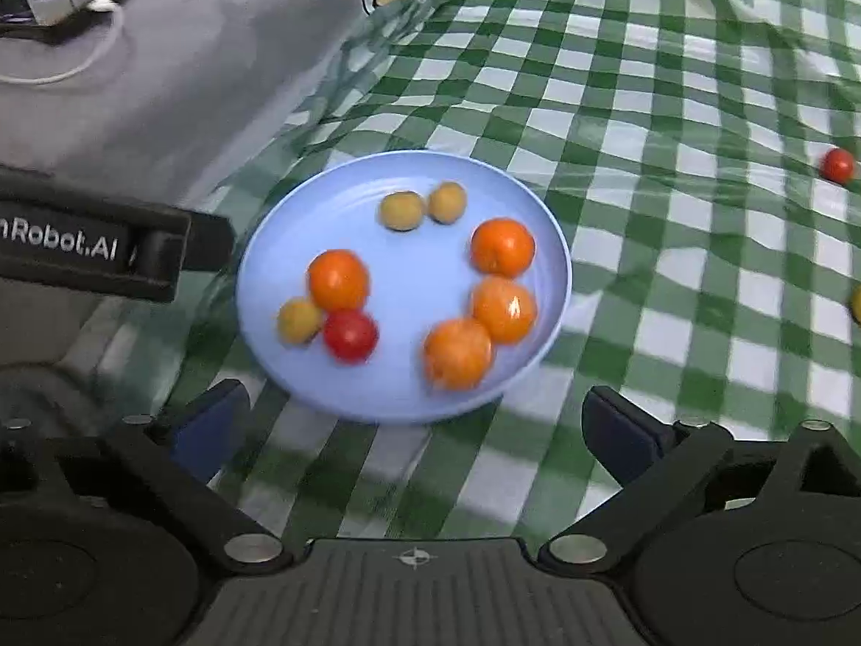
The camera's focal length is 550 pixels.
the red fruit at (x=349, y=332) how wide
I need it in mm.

30 millimetres.

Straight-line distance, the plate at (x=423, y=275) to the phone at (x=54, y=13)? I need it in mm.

317 millimetres.

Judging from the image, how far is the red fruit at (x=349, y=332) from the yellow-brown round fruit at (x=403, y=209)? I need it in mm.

99 millimetres.

